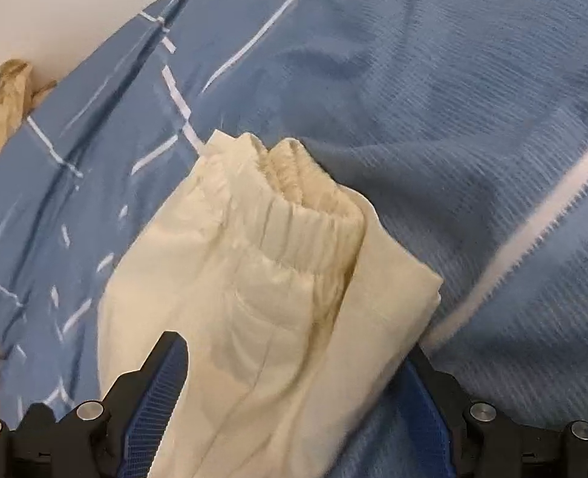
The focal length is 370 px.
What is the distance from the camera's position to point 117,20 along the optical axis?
795 millimetres

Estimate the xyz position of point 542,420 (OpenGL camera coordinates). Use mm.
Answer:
(62, -46, -70)

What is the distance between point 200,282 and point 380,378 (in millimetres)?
97

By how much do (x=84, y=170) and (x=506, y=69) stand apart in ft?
2.36

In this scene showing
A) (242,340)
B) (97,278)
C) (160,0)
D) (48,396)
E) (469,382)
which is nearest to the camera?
(469,382)

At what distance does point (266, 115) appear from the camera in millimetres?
230

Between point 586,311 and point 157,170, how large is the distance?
323mm

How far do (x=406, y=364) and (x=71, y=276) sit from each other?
1.328 ft

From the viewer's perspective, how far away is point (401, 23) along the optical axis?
15.8 cm

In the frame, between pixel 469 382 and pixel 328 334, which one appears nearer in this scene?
pixel 469 382

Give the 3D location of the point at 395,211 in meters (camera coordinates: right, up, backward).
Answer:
(0.036, 0.010, -0.127)

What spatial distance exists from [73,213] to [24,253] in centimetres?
27.6

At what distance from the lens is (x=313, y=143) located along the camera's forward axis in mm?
183

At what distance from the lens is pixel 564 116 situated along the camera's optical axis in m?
0.09

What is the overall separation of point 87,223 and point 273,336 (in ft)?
1.11

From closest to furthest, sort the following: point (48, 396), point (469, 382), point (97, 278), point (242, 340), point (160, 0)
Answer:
1. point (469, 382)
2. point (242, 340)
3. point (97, 278)
4. point (48, 396)
5. point (160, 0)

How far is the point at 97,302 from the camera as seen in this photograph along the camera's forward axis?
0.33 meters

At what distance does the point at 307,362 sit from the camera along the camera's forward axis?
0.12m

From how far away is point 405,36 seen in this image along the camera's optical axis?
0.505 feet

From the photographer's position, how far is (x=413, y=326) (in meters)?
0.10

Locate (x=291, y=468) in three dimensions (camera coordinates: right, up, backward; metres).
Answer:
(0.000, -0.075, -0.105)

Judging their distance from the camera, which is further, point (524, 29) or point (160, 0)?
point (160, 0)

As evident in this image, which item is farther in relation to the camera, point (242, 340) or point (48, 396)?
point (48, 396)
